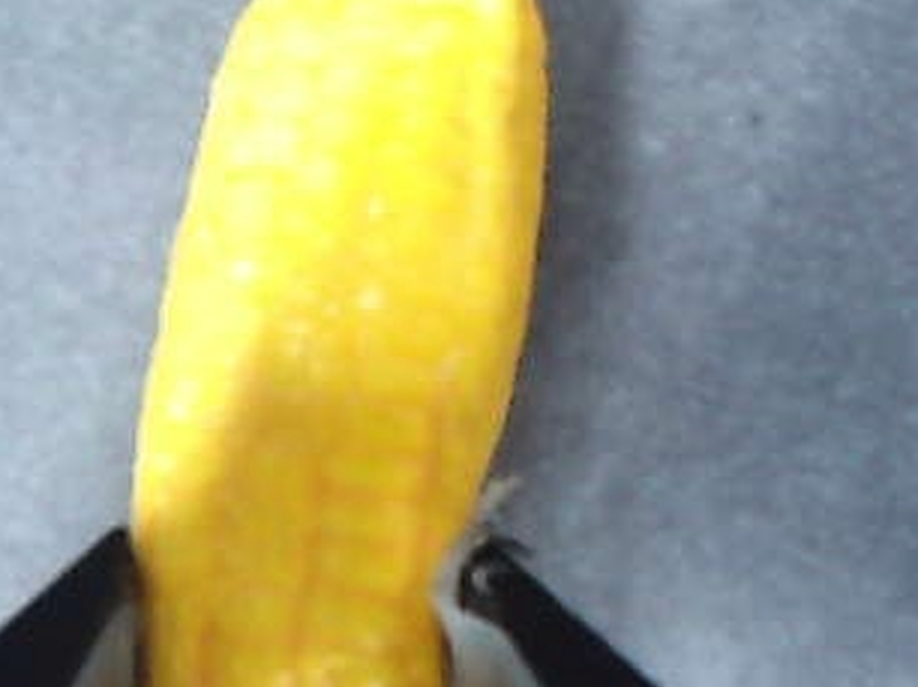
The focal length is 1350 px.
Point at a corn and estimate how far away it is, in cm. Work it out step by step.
Position in the image: (349, 280)
Edge pixels: (138, 434), (484, 470)
Span in pixels = sqrt((484 - 138)**2 + (470 - 434)**2) = 348 px
True span ~ 3.2 cm
Distance from the camera = focal length * true span / span in pixels = 1350 * 3.2 / 348 = 12.4 cm
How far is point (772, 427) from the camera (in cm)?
14.6
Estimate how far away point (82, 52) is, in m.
0.157
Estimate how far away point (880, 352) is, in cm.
14.4
